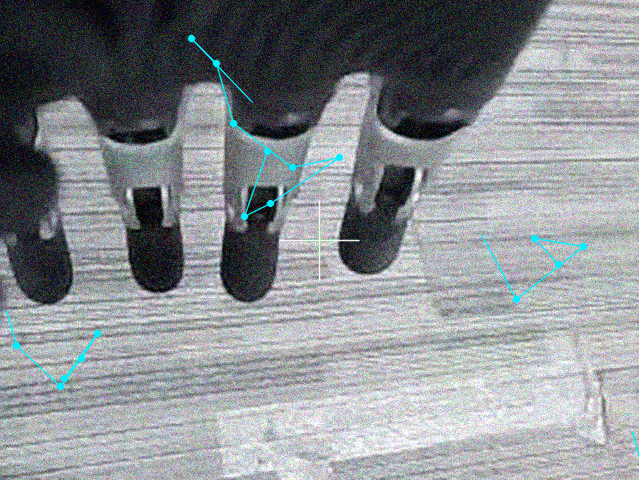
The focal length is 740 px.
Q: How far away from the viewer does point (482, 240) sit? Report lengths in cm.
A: 77.1 centimeters
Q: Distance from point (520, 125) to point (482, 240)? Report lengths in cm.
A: 14.1 centimeters
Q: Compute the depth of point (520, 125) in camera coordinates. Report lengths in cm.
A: 84.1 centimeters
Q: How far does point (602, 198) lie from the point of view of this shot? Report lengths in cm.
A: 84.9 centimeters
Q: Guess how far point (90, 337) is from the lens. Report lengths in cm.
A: 56.4 centimeters
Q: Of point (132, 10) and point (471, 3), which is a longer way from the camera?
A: point (471, 3)
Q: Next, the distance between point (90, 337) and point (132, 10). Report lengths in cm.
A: 53.6 centimeters
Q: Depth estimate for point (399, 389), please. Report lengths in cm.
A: 66.9 centimeters
